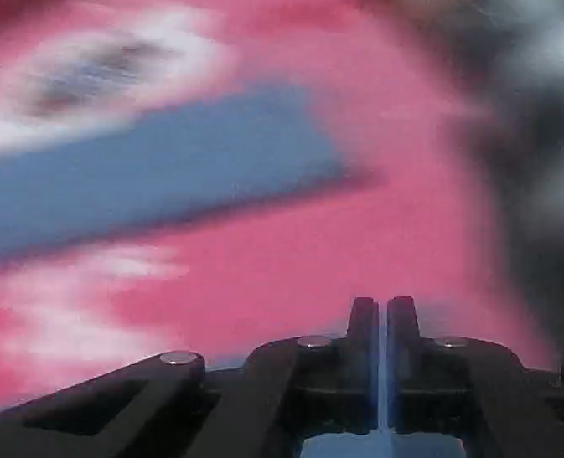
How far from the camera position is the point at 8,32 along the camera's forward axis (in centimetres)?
64.2

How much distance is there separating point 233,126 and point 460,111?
127 mm

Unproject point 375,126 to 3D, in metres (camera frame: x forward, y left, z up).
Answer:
(0.327, -0.050, 0.054)

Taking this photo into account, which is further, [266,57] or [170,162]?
[266,57]

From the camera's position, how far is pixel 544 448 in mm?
65

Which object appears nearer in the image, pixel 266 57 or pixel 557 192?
pixel 557 192

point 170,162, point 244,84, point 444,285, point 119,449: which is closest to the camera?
point 119,449

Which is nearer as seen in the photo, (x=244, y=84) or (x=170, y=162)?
(x=170, y=162)

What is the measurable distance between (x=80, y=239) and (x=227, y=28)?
0.258 meters

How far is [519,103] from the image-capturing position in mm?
206

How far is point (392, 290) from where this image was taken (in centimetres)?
23.2

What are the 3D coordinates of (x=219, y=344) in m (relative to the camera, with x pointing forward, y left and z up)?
(0.230, 0.024, -0.043)

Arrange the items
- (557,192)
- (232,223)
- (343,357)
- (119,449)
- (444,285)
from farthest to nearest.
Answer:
1. (232,223)
2. (444,285)
3. (557,192)
4. (343,357)
5. (119,449)

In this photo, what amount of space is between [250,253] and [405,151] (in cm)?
9.5

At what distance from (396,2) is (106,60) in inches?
9.58

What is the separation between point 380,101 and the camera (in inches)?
13.67

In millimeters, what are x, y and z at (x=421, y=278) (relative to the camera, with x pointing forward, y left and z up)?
(233, -52, -19)

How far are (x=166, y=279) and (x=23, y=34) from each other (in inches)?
18.88

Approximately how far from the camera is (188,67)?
0.451 meters

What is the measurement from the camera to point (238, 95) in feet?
1.258

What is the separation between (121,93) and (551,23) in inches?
12.57

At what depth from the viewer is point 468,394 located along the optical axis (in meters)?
0.085

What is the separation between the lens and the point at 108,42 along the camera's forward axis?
0.527 metres
